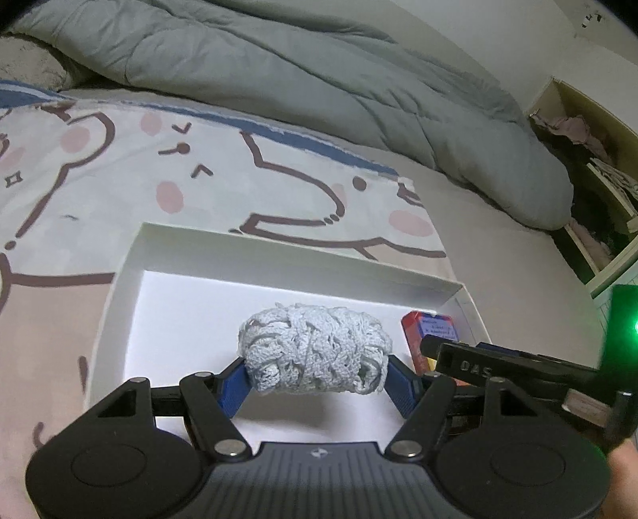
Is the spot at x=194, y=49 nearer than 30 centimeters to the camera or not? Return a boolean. false
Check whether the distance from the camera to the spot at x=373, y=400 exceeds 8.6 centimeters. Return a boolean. true
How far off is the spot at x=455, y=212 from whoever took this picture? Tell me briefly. Estimated at 58.3 centimeters.
